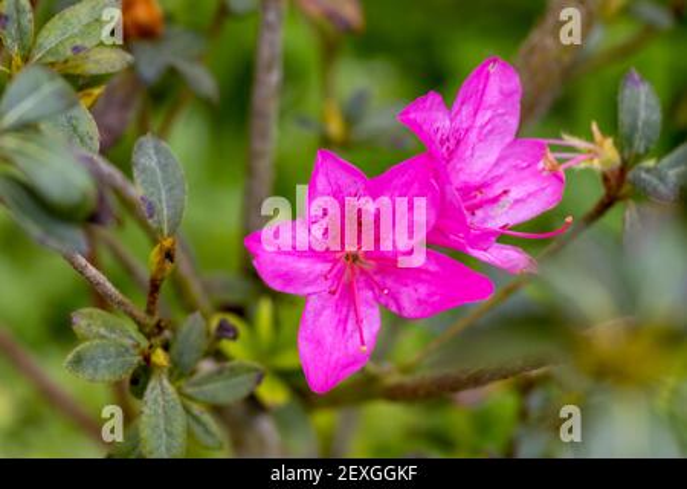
| point <356, 127> vs the pink azalea flower at <361, 274> closest | pink azalea flower at <361, 274> |
| depth reading for the pink petal at <484, 118> (mm) | 344 |
| camera depth of the green leaf at <159, 184> (mm) | 342 |
| range to point <454, 213> (mm) | 322 |
